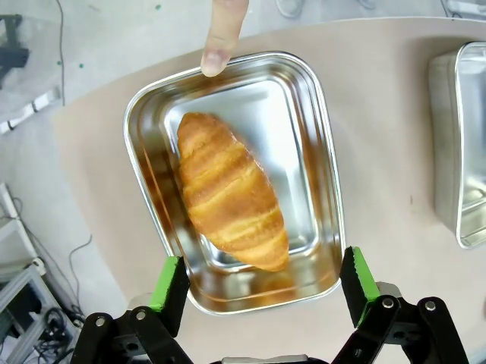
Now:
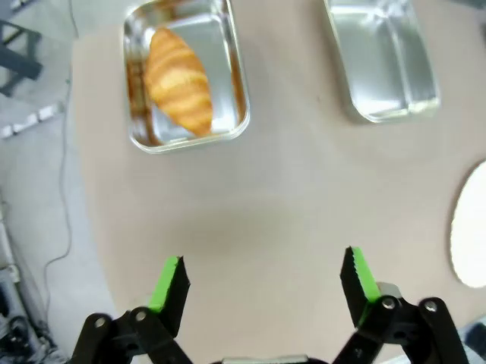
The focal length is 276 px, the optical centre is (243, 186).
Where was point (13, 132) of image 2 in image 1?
[10, 127]
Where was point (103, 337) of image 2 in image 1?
on the gripper
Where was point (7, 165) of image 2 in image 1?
[11, 161]
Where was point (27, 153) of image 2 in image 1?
[30, 146]
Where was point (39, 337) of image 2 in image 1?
[73, 321]
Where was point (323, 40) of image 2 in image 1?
[427, 114]
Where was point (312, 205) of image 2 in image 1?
hidden
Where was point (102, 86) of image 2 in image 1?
[116, 190]
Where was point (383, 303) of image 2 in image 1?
on the gripper
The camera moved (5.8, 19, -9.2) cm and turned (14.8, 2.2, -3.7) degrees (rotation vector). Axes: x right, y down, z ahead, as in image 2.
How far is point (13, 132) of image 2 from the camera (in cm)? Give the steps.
Same point in image 1: (10, 127)
Lens distortion: too large to triangulate
Estimated depth ≈ 114.8 cm
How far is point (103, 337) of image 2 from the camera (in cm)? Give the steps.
Same point in image 1: it moves with the camera, so can't triangulate
Estimated depth ≈ 8.0 cm
